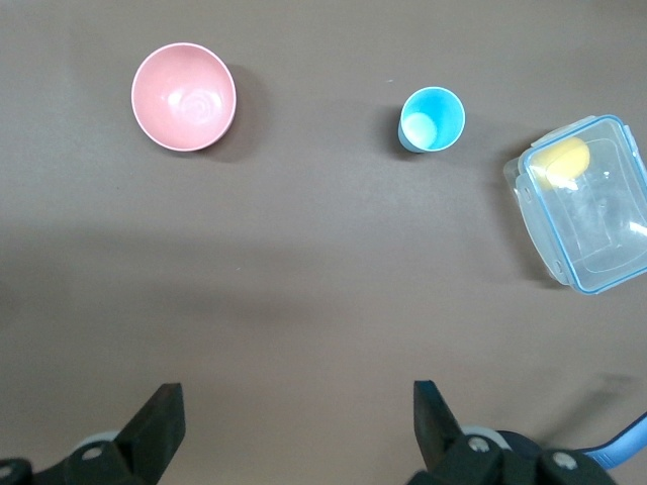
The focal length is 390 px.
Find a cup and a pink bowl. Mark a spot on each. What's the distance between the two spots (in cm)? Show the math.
Cup: at (432, 118), depth ≈ 53.2 cm
Pink bowl: at (183, 96), depth ≈ 53.1 cm
Gap across the image ≈ 34.1 cm
Depth gap = 53.2 - 53.1 = 0.1 cm
Straight-line distance = √(gap across the image² + depth gap²) = √(34.1² + 0.1²) = 34.1 cm
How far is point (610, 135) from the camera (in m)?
0.484
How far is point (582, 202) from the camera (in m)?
0.489
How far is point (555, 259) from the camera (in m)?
0.491
